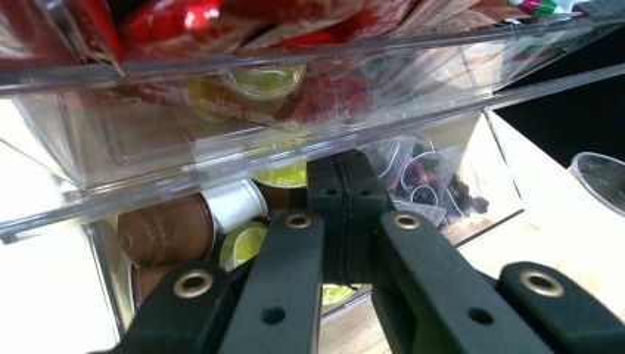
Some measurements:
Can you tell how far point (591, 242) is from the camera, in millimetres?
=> 328 millimetres
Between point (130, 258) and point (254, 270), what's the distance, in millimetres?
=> 120 millimetres
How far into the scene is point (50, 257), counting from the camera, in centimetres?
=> 22.2 centimetres
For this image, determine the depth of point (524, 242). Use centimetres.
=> 31.0 centimetres
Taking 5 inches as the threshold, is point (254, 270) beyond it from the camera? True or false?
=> false
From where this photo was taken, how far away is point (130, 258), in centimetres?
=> 15.2 centimetres
